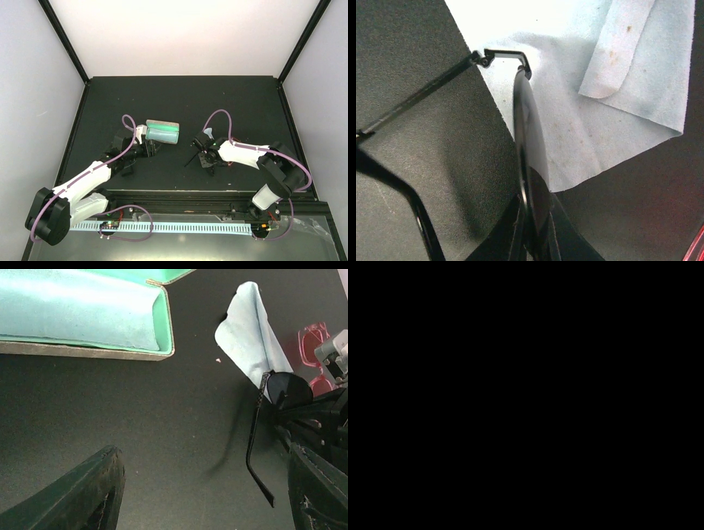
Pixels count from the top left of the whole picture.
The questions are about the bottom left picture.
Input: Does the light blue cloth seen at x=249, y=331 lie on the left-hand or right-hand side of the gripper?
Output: right
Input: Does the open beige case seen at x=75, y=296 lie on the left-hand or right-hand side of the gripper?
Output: left
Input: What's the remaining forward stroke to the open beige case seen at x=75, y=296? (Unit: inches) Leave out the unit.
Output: 4.9
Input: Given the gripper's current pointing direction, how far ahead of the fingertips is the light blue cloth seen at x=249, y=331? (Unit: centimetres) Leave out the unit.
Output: 25.0
